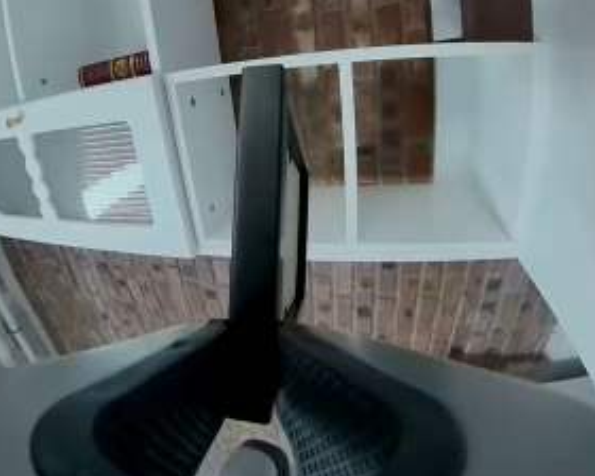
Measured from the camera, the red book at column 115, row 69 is 45 centimeters away.
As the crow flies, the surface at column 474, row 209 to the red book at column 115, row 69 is 67 centimeters.
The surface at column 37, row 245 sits 107 centimeters from the camera.
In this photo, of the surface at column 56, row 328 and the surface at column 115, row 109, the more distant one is the surface at column 56, row 328.
